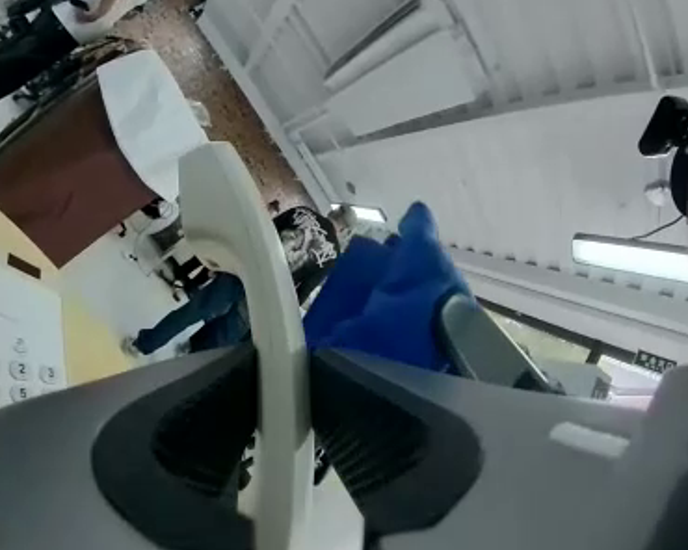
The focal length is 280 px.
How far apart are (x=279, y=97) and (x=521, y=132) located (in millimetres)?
3445

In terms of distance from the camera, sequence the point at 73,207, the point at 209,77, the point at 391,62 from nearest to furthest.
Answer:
the point at 73,207 < the point at 391,62 < the point at 209,77

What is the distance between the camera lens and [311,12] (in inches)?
80.96

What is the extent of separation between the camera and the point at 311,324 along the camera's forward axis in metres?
0.154

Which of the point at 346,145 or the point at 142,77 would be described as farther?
the point at 346,145

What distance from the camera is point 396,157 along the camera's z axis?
2.956 metres

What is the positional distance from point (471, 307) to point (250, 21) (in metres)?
4.293

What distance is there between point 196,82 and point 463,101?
363.9cm

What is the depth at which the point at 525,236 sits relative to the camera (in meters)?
2.465

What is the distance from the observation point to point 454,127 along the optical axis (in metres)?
2.018

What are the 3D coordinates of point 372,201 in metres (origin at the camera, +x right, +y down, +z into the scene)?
(0.438, -1.048, 4.022)

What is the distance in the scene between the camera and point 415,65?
63.72 inches

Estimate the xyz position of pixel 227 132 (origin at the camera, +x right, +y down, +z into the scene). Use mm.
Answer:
(-1669, -2084, 3523)

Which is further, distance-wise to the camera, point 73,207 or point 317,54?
point 317,54

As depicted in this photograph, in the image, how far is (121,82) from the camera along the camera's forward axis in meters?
0.451

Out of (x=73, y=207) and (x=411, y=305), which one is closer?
(x=411, y=305)

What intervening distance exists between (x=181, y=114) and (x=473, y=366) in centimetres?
83.8

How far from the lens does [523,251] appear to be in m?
2.603

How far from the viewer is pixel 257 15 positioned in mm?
2486

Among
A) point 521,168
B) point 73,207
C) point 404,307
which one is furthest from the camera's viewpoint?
point 521,168

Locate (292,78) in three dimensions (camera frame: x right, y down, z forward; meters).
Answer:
(-0.593, -2.621, 3.141)

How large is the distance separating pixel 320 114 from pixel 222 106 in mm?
1643

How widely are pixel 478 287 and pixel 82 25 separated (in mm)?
3836
